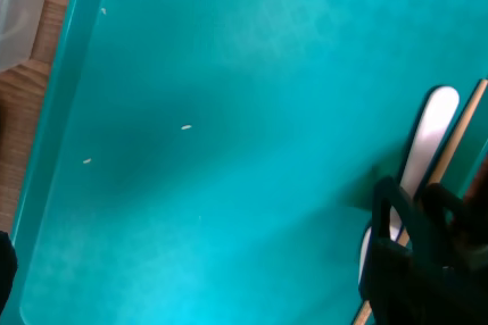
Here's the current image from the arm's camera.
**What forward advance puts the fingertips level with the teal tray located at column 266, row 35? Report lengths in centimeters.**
17.9

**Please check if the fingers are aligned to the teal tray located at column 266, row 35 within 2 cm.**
no

